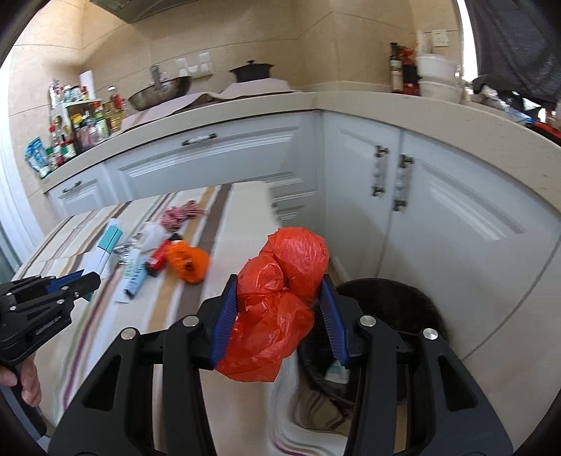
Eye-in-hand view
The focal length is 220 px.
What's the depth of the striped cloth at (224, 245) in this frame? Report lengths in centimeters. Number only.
28.1
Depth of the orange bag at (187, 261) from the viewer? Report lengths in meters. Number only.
0.211
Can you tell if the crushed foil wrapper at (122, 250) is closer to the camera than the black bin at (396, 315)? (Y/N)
Y
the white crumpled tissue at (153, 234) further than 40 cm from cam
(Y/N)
N
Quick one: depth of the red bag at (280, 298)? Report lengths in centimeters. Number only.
10.0
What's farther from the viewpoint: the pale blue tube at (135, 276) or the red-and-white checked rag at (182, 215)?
red-and-white checked rag
